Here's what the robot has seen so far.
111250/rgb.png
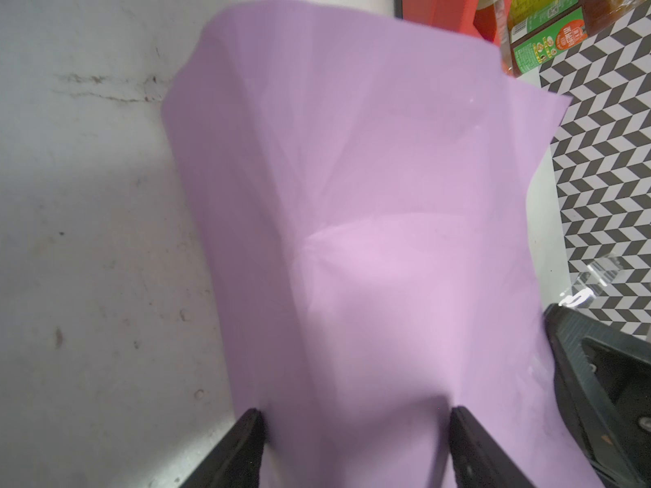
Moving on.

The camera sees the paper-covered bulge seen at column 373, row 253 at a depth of 66 millimeters.
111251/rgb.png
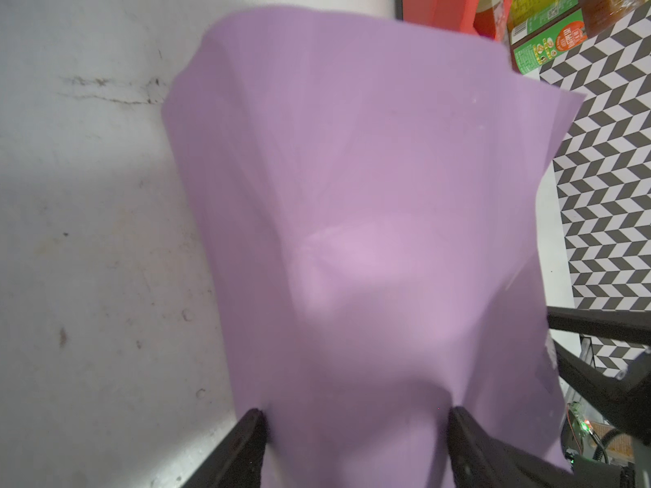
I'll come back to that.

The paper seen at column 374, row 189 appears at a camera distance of 65 millimeters.
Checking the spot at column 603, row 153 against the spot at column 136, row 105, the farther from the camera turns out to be the spot at column 603, row 153.
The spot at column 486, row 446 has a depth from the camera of 66 millimeters.
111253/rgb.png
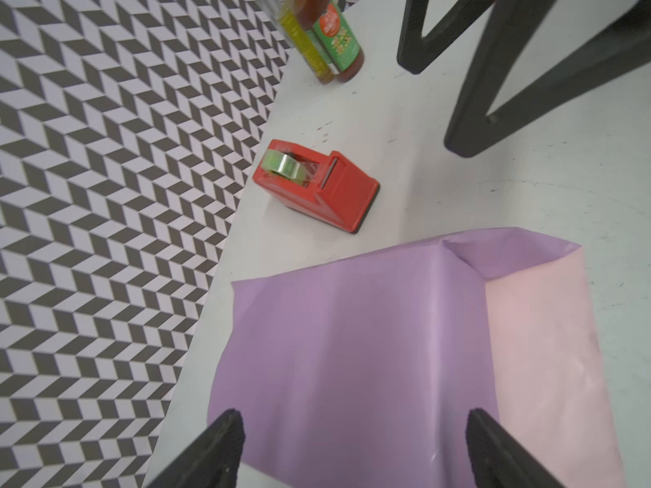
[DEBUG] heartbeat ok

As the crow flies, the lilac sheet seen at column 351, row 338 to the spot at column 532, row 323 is 122 millimeters.
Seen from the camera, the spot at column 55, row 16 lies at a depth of 405 millimeters.
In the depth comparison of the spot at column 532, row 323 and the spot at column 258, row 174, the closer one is the spot at column 532, row 323.
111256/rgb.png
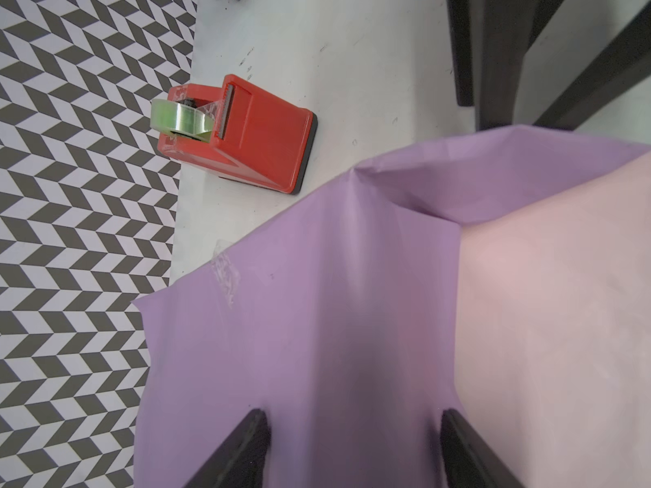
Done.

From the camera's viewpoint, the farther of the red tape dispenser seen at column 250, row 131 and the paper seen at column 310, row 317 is the red tape dispenser.
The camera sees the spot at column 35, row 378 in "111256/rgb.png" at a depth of 351 millimeters.
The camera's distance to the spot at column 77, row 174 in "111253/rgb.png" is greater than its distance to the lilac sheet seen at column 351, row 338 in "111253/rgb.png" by 248 millimeters.
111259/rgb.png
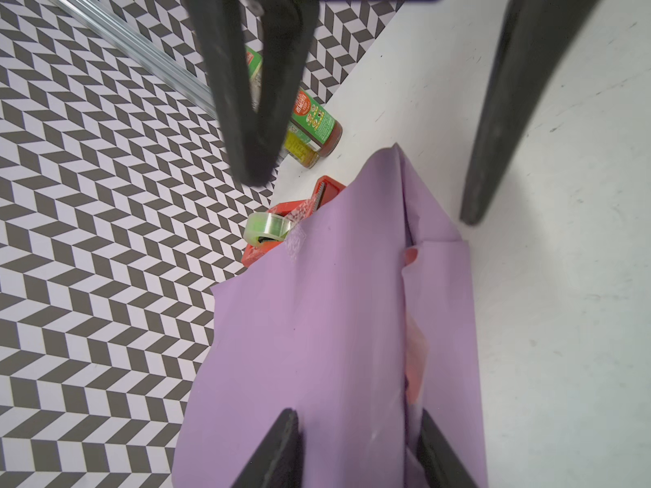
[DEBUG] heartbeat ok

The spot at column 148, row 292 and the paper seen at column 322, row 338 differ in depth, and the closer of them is the paper seen at column 322, row 338.
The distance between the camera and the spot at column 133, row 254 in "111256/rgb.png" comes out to 430 millimeters.
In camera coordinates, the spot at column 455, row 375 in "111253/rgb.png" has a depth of 133 millimeters.
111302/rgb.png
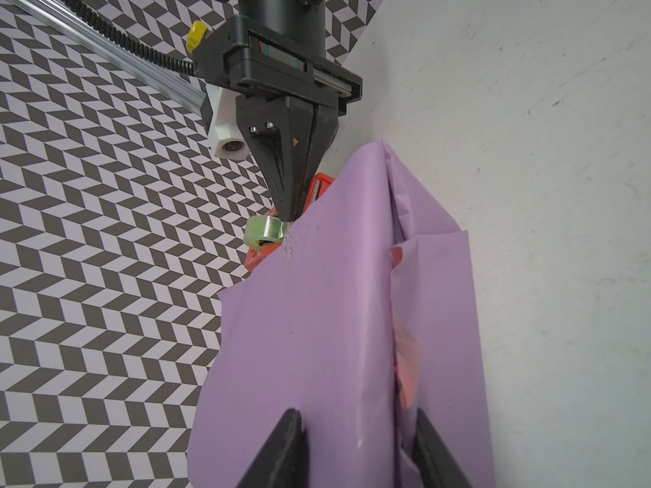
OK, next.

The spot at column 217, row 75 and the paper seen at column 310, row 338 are 158 millimeters apart.
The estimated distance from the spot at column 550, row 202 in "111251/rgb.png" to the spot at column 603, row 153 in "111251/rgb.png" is 135 millimeters.
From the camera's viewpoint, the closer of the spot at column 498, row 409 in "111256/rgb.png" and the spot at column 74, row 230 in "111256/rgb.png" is the spot at column 498, row 409 in "111256/rgb.png".
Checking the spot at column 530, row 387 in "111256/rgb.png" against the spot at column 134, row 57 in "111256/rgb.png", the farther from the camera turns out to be the spot at column 134, row 57 in "111256/rgb.png".
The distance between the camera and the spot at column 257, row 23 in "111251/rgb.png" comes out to 59 millimeters.
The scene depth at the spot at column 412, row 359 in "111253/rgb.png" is 135 millimeters.
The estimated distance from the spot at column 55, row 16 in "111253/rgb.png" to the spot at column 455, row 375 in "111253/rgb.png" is 616 millimeters.
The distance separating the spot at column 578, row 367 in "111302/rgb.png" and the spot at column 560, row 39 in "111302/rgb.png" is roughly 158 millimeters.
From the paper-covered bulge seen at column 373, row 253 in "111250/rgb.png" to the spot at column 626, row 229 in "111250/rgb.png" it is 722 millimeters.
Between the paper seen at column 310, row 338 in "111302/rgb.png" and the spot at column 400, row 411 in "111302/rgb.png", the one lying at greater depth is the paper seen at column 310, row 338 in "111302/rgb.png".
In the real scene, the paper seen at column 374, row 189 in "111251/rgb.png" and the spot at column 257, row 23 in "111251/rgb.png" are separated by 40 millimeters, point to point.
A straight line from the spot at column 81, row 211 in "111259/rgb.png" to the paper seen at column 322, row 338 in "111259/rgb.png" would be 468 millimeters long.
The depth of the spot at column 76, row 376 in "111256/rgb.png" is 374 millimeters.
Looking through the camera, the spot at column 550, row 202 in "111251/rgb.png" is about 502 millimeters away.
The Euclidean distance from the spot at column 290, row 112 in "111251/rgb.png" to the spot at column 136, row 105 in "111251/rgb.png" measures 86 millimeters.
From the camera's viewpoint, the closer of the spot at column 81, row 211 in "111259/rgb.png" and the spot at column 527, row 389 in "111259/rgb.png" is the spot at column 527, row 389 in "111259/rgb.png".
